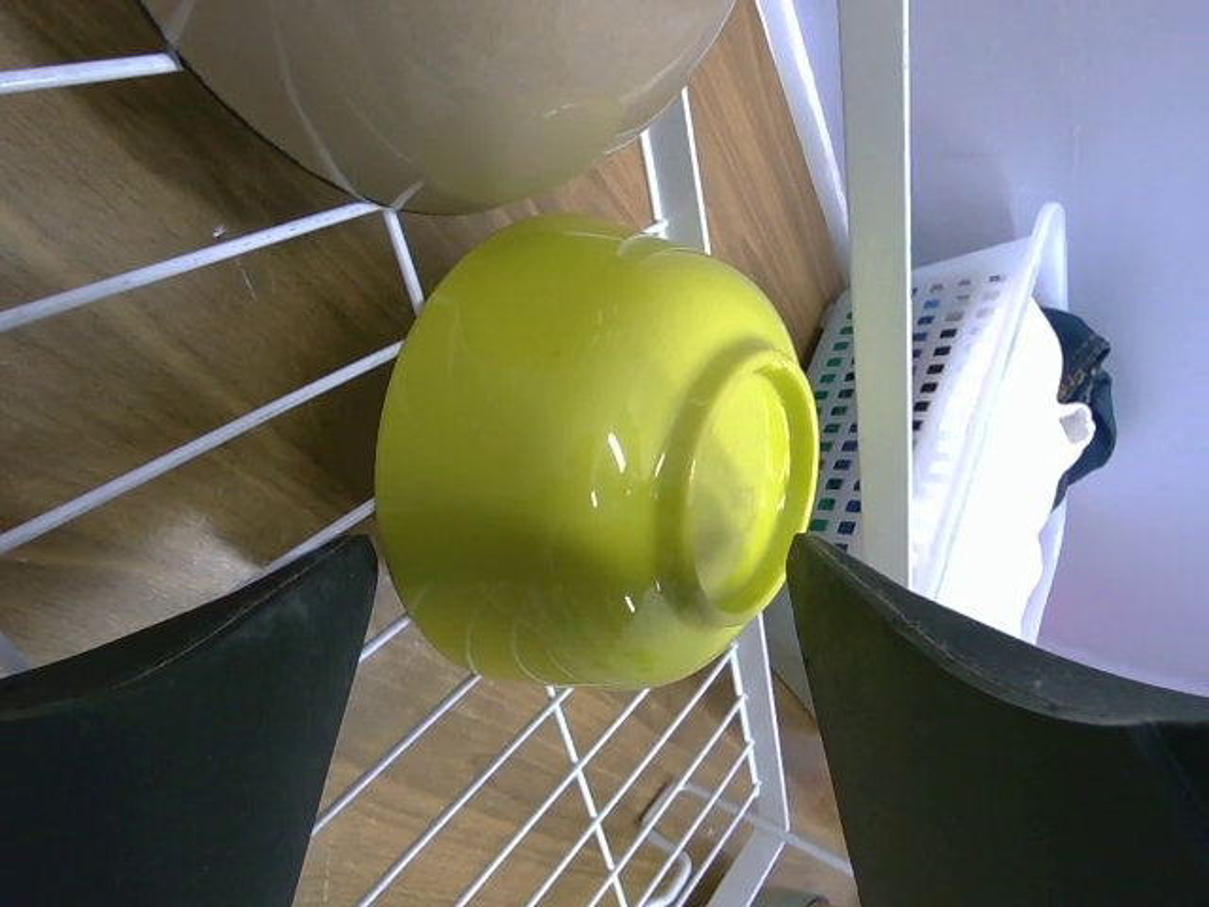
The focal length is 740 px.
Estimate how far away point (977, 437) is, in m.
0.284
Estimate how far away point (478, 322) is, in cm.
13.3
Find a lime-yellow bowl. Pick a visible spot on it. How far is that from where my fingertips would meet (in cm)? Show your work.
Where the fingertips would meet: pixel (577, 556), depth ≈ 14.9 cm
Lime-yellow bowl: pixel (597, 443), depth ≈ 12.5 cm
Forward = object depth − fingertip depth = 12.5 − 14.9 = -2.4 cm
Right of the fingertips ≈ 0.4 cm
Down from the fingertips ≈ -2.2 cm
Straight-line distance = √(forward² + right² + down²) = √((-2.4)² + 0.4² + (-2.2)²) = 3.3 cm
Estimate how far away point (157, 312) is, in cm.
14.7
